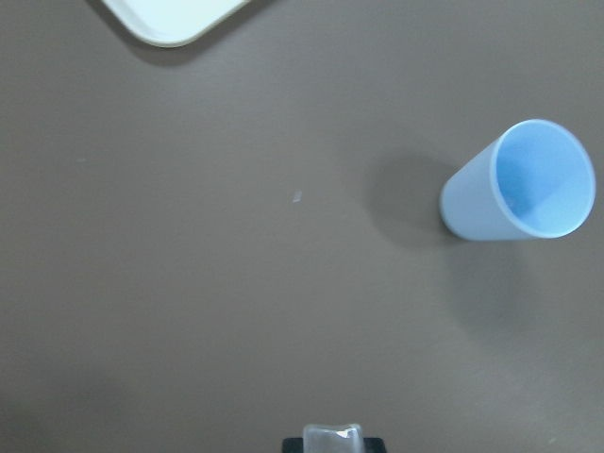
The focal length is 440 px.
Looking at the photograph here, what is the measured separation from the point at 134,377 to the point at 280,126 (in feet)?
0.67

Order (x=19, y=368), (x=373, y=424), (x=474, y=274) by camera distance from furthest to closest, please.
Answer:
1. (x=474, y=274)
2. (x=373, y=424)
3. (x=19, y=368)

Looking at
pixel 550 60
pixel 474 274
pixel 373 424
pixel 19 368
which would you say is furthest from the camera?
pixel 550 60

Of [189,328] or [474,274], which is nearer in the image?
[189,328]

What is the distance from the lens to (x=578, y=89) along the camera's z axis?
1.328 ft

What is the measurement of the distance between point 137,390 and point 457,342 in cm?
23.2

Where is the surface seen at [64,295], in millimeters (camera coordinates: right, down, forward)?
(-155, 44, 285)

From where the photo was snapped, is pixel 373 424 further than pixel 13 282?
Yes

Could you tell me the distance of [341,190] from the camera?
0.34 meters

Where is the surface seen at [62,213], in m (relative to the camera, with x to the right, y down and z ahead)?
(-0.161, -0.010, 0.294)

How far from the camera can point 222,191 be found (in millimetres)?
319

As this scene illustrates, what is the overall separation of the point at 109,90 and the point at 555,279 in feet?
1.24

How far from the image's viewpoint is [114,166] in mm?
306

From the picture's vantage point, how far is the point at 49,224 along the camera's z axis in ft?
0.96

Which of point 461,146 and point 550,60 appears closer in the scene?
point 461,146

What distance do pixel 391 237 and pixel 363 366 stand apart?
9.9 centimetres

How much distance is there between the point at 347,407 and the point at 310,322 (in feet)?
0.21

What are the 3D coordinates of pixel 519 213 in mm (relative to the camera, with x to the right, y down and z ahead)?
(168, -12, 339)

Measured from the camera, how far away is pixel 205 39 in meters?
0.34

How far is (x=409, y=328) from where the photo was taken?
0.33 metres

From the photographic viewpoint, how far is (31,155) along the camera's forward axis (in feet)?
0.97

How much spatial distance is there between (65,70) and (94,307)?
169 mm

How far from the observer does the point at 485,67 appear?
0.39 m
